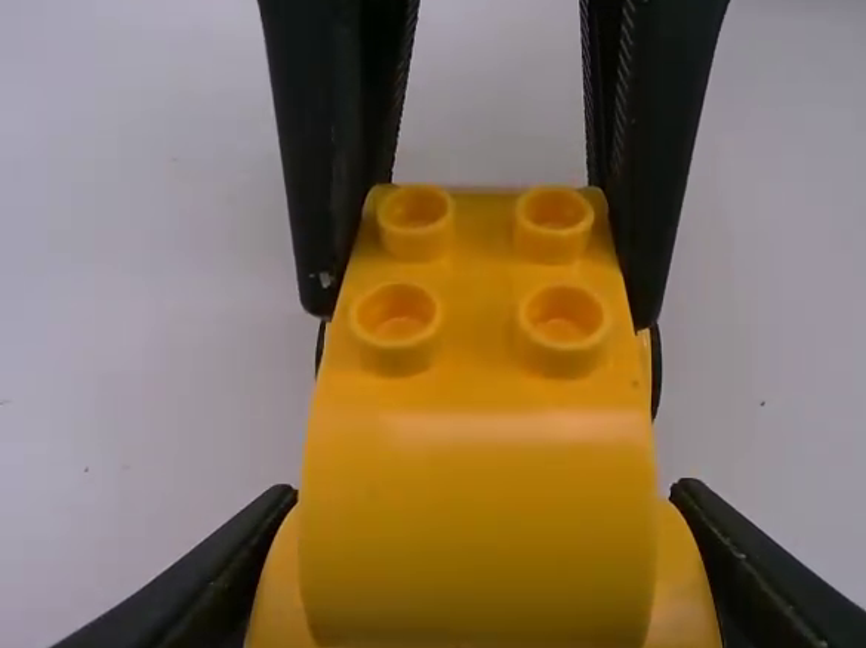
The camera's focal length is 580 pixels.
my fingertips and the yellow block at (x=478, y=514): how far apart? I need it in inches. The gap is 1.6 in.
